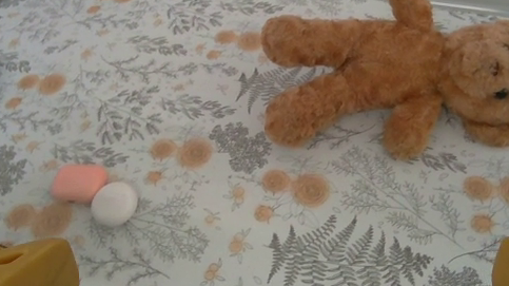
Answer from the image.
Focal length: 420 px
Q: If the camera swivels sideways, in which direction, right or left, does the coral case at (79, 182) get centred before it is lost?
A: left
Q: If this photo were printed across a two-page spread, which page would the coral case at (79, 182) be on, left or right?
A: left
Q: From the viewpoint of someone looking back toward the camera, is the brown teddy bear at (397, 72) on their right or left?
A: left
